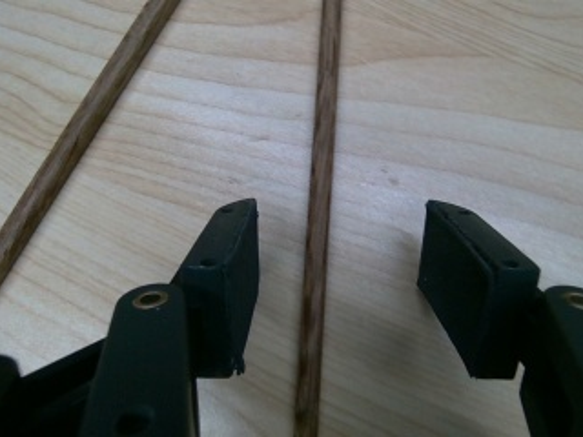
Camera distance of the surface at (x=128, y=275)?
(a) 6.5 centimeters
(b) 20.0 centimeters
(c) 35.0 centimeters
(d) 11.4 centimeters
d
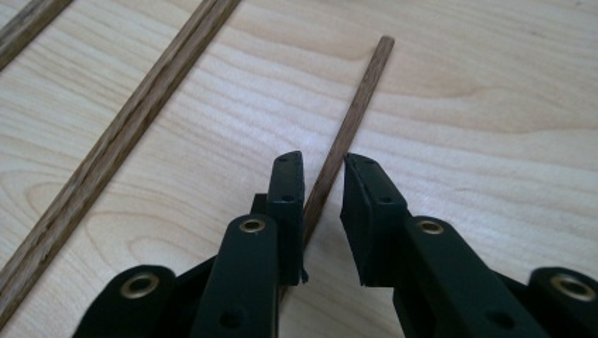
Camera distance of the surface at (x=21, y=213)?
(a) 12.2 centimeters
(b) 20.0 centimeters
a
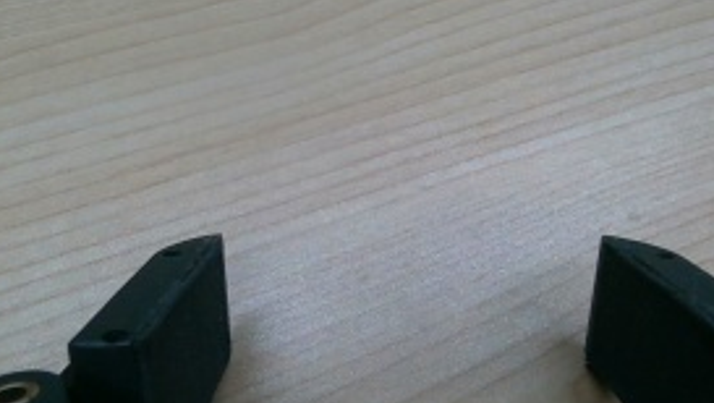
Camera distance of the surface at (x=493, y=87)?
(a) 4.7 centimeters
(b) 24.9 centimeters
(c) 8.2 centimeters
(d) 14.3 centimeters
d
